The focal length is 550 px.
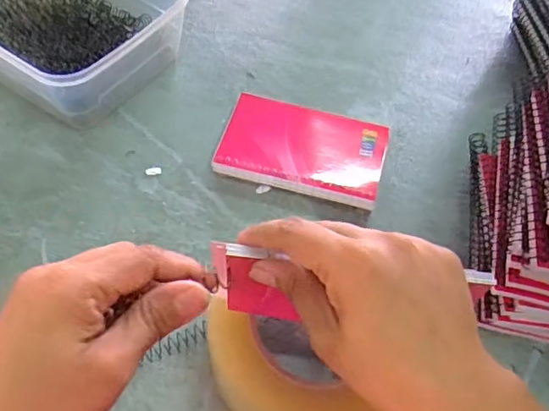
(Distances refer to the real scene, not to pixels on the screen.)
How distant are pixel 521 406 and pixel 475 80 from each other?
1.278ft

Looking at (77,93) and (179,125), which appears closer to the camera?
(77,93)

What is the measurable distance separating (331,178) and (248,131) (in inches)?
3.15

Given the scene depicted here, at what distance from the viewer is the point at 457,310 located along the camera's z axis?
0.755ft

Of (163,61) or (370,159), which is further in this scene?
(163,61)

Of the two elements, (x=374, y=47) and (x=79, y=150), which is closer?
(x=79, y=150)

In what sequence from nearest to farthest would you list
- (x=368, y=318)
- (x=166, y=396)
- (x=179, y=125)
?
(x=368, y=318)
(x=166, y=396)
(x=179, y=125)

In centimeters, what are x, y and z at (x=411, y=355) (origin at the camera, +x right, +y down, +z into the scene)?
(5.3, 5.8, 21.3)

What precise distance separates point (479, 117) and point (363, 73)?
117 millimetres

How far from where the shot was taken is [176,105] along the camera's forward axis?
0.49m

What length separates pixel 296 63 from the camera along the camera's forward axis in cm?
53.7

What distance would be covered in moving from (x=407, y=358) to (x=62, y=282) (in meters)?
0.14

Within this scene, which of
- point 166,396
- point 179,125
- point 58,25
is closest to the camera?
point 166,396

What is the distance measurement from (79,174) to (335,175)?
208 mm

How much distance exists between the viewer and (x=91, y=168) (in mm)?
450

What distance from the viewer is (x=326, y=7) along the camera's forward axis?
60.0 cm

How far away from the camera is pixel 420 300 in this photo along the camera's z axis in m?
0.22

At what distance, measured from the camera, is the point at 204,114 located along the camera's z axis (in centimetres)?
49.1

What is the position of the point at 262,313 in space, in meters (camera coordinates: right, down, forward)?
(-0.007, 0.064, 0.324)

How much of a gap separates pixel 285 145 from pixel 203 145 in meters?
0.07

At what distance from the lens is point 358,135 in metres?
0.46

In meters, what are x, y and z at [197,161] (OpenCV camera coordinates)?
(-0.064, -0.037, 0.459)

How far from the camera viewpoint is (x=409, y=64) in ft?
1.77
